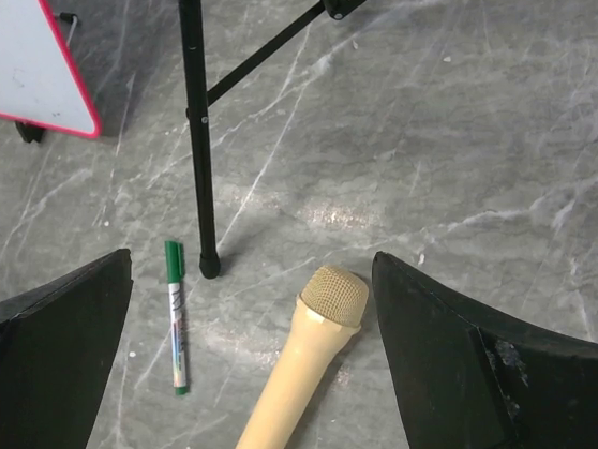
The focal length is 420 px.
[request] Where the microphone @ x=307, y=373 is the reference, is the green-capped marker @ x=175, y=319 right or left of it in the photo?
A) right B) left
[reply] B
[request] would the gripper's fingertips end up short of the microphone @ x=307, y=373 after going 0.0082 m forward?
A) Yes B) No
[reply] A
